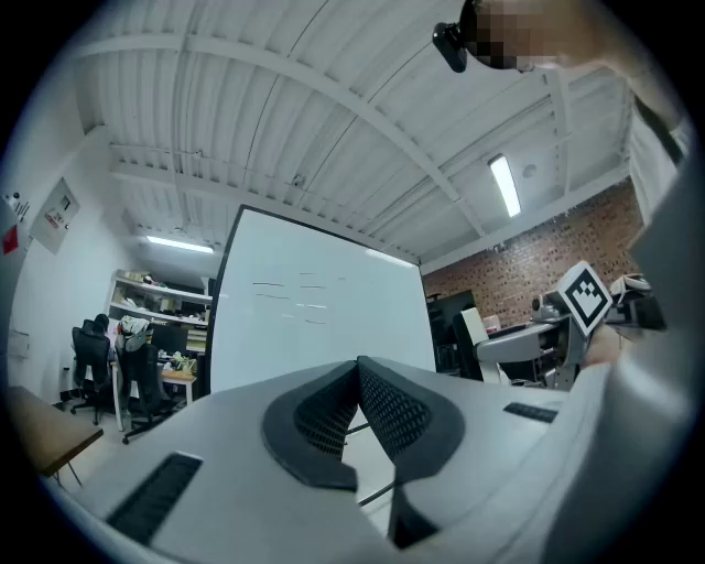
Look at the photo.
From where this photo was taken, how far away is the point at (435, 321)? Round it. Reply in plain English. From the lens, the point at (435, 321) is about 231 centimeters away.
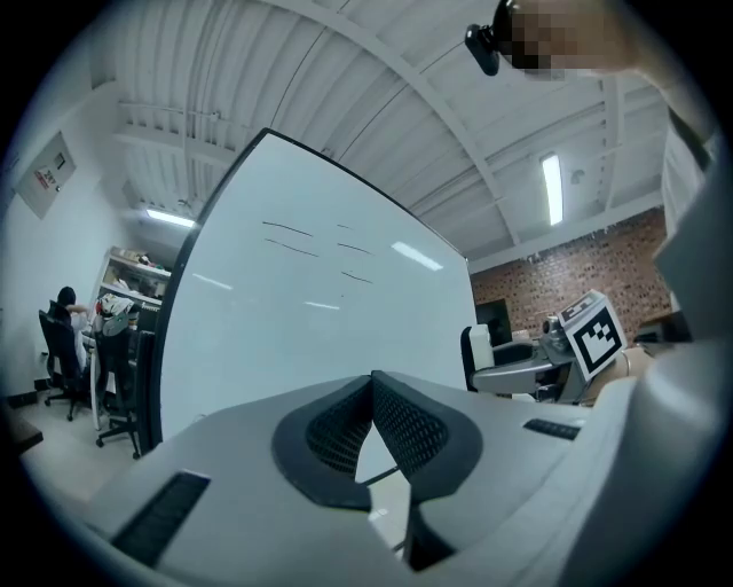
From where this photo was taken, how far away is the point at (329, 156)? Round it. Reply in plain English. From the lens, the point at (329, 156) is about 142 centimeters away.
